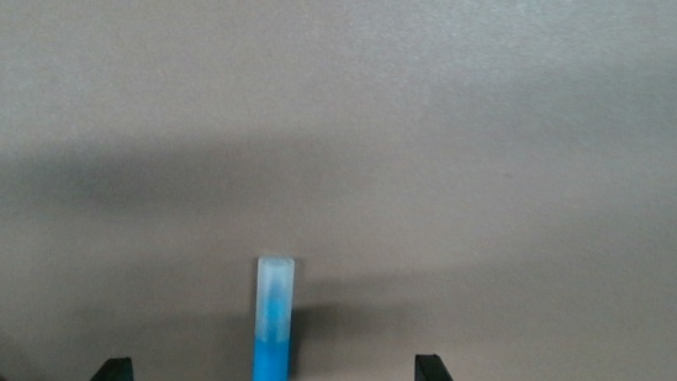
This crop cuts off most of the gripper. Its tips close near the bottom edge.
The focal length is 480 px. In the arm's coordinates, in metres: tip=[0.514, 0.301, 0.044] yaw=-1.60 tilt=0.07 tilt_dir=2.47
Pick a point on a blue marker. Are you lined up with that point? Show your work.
Blue marker: pixel (276, 271)
Where the gripper would land: (283, 318)
Error right in the picture ≈ -0.003 m
Error up in the picture ≈ 0.020 m
Picture right, in the arm's axes = (cos(yaw), sin(yaw)) = (cos(-1.60), sin(-1.60)) = (-0.029, -1.000)
Picture up, in the arm's axes = (-sin(yaw), cos(yaw)) = (1.000, -0.029)
Move = error right · picture right + error up · picture up = -0.003 · (-0.029, -1.000) + 0.020 · (1.000, -0.029) = (0.020, 0.002) m
New position = tip + move = (0.514, 0.301) + (0.020, 0.002) = (0.534, 0.303) m
Distance to move = √(0.020² + 0.002²) = 0.02010 m
Lined up (within 0.02 m)? 0.02010 ≥ 0.02, so no
